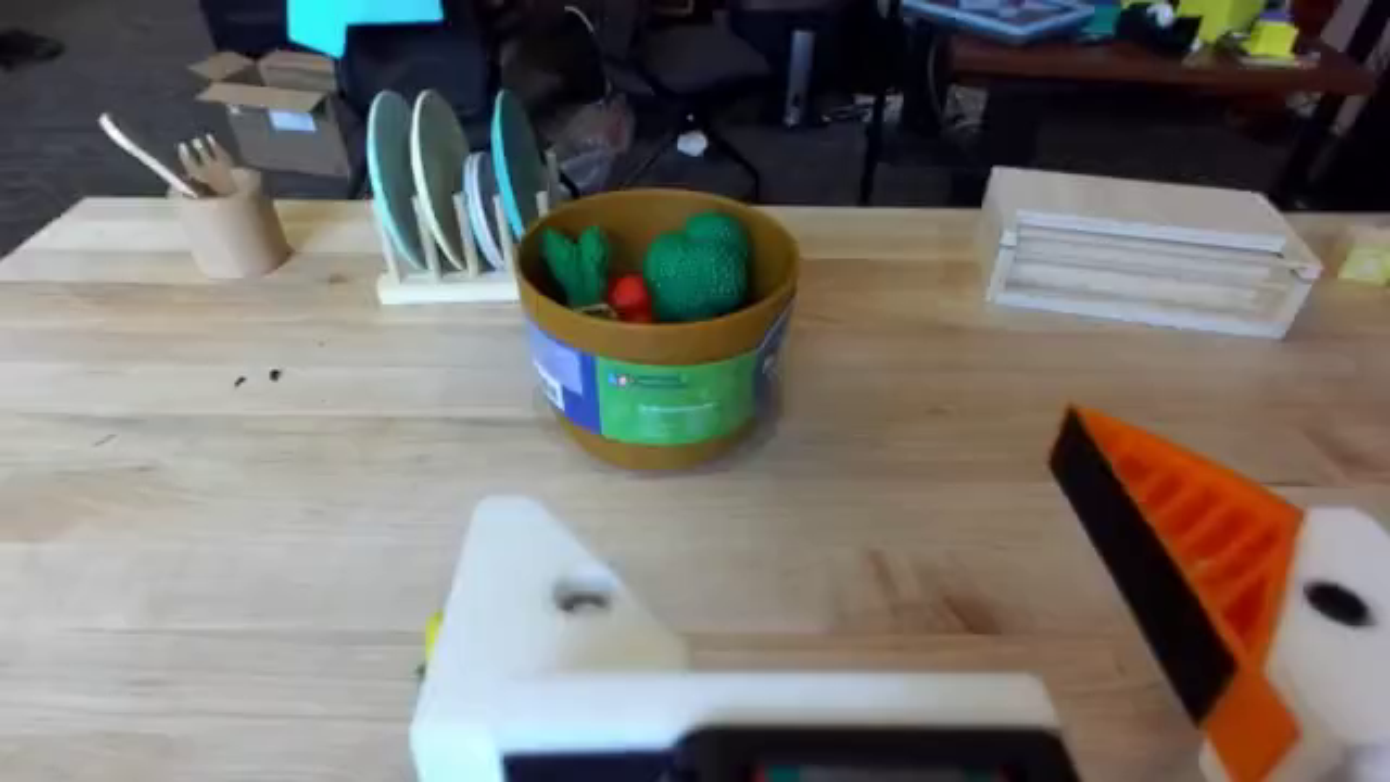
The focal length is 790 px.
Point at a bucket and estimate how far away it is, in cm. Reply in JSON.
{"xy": [659, 387], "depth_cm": 35.8}
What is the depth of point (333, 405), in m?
0.45
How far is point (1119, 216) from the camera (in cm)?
52.7
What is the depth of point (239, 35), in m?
2.87
